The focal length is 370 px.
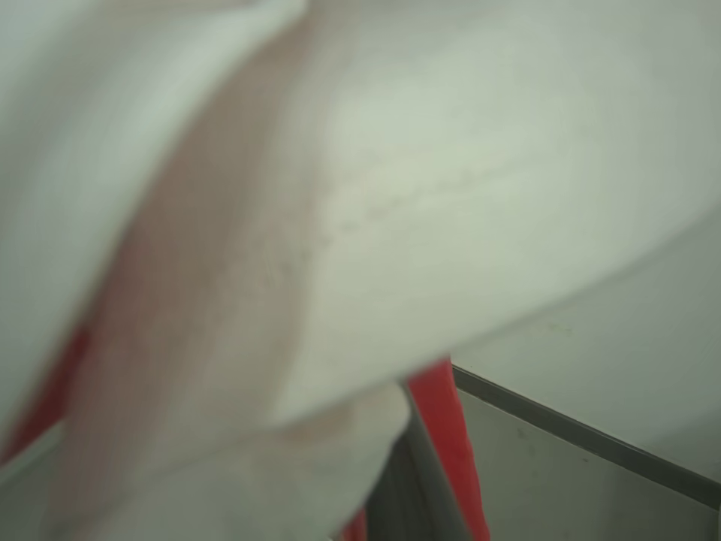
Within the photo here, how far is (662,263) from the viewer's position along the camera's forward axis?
0.39m

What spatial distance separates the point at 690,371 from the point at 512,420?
0.903 feet

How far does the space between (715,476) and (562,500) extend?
0.641ft

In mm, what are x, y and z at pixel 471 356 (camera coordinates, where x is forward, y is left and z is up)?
(636, -196, -151)

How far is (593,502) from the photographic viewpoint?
488mm

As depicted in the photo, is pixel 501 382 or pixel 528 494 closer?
pixel 528 494

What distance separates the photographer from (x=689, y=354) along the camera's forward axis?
40.9cm

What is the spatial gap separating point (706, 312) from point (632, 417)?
192 millimetres

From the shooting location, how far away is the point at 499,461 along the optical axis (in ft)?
1.82

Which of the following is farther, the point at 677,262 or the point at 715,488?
the point at 715,488

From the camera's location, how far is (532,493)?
510mm

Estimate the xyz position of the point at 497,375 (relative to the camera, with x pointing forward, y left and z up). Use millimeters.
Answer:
(615, -235, -179)

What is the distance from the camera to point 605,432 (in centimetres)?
52.5

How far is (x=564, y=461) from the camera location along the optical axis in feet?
1.78

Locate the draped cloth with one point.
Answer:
(405,187)

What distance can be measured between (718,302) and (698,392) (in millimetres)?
126

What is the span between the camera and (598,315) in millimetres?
462
